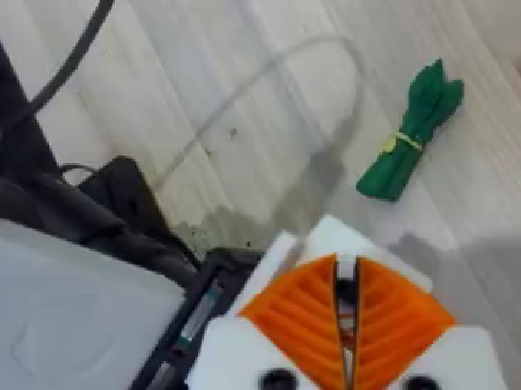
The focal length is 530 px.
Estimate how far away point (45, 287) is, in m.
0.167
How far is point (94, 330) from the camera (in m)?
0.184
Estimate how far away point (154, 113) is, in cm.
43.0
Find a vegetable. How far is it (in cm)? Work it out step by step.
Location: (412, 131)
Opposite edges: (368, 197), (446, 76)
Size in the image = sqrt((446 - 368)^2 + (197 - 76)^2) = 144 px
Actual size ≈ 9.4 cm
Distance from the camera = focal length * actual size / size in the image = 530 * 9.4 / 144 = 34.6 cm
